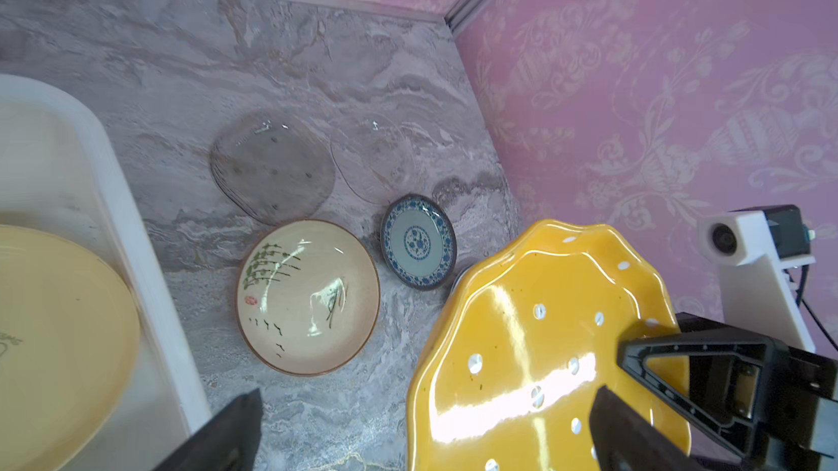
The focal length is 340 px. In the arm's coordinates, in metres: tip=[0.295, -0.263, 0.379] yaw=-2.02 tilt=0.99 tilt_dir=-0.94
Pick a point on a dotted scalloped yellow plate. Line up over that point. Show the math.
Dotted scalloped yellow plate: at (532, 389)
Where the gripper would land: (221, 369)
Gap right in the image ≈ 0.104 m
Gap up in the image ≈ -0.003 m
Image right, in the arm's axes = (cos(yaw), sin(yaw)) = (cos(-2.02), sin(-2.02)) = (-0.434, -0.901)
Image up, in the arm's axes = (-sin(yaw), cos(yaw)) = (0.901, -0.434)
Move = gap right × image right + gap up × image up = 0.104 × (-0.434, -0.901) + (-0.003) × (0.901, -0.434) = (-0.048, -0.092) m
New position = tip + move = (0.295, -0.263) + (-0.048, -0.092) = (0.247, -0.355) m
Length of the move = √((-0.048)² + (-0.092)²) = 0.104 m
Lined up before the move (within 0.02 m)? 0.104 ≥ 0.02, so no
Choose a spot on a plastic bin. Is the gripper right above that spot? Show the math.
Plastic bin: at (102, 163)
Where the gripper would land: (221, 369)
Gap right in the image ≈ -0.113 m
Gap up in the image ≈ 0.121 m
Image right, in the arm's axes = (cos(yaw), sin(yaw)) = (cos(-2.02), sin(-2.02)) = (-0.434, -0.901)
Image up, in the arm's axes = (-sin(yaw), cos(yaw)) = (0.901, -0.434)
Move = gap right × image right + gap up × image up = -0.113 × (-0.434, -0.901) + 0.121 × (0.901, -0.434) = (0.158, 0.049) m
New position = tip + move = (0.295, -0.263) + (0.158, 0.049) = (0.453, -0.214) m
Length of the move = √(0.158² + 0.049²) = 0.165 m
Lined up (within 0.02 m)? 0.165 ≥ 0.02, so no
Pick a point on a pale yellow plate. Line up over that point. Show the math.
Pale yellow plate: at (23, 347)
Where the gripper would land: (221, 369)
Gap right in the image ≈ -0.150 m
Gap up in the image ≈ 0.020 m
Image right, in the arm's axes = (cos(yaw), sin(yaw)) = (cos(-2.02), sin(-2.02)) = (-0.434, -0.901)
Image up, in the arm's axes = (-sin(yaw), cos(yaw)) = (0.901, -0.434)
Move = gap right × image right + gap up × image up = -0.150 × (-0.434, -0.901) + 0.020 × (0.901, -0.434) = (0.083, 0.126) m
New position = tip + move = (0.295, -0.263) + (0.083, 0.126) = (0.378, -0.137) m
Length of the move = √(0.083² + 0.126²) = 0.151 m
Lined up before the move (within 0.02 m)? 0.151 ≥ 0.02, so no
